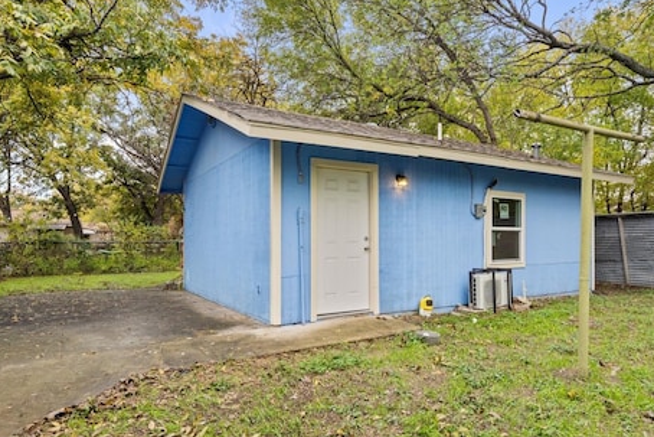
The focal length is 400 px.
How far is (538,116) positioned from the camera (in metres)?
2.89

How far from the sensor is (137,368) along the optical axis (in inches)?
141

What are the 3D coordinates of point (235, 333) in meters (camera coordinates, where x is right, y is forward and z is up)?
(-1.01, 4.59, -1.30)

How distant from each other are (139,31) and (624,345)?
7492 millimetres

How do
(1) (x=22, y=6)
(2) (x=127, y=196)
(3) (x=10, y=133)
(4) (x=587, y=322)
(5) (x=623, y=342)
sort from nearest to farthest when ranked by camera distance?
1. (4) (x=587, y=322)
2. (5) (x=623, y=342)
3. (1) (x=22, y=6)
4. (3) (x=10, y=133)
5. (2) (x=127, y=196)

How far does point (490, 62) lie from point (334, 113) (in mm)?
5278

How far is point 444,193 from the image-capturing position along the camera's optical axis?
6082 millimetres

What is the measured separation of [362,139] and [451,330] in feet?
8.41

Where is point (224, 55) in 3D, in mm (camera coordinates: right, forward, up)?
(-2460, 10126, 3946)

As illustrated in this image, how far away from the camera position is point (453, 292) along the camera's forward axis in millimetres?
6125

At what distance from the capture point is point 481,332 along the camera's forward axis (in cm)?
469

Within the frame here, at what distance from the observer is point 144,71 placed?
6.61 m

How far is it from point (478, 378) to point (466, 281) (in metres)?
3.25

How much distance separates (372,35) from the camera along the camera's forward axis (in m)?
10.9

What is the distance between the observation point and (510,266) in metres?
6.75

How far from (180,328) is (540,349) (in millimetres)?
4105

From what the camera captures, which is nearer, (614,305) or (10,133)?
(614,305)

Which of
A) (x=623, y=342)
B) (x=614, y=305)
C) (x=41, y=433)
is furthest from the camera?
(x=614, y=305)

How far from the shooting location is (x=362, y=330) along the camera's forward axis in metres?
4.63

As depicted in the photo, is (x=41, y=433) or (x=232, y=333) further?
(x=232, y=333)

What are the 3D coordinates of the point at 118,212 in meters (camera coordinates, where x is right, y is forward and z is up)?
(-10.40, 21.17, 0.26)

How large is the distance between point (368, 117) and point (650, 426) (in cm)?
1101

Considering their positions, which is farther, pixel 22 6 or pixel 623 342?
pixel 22 6
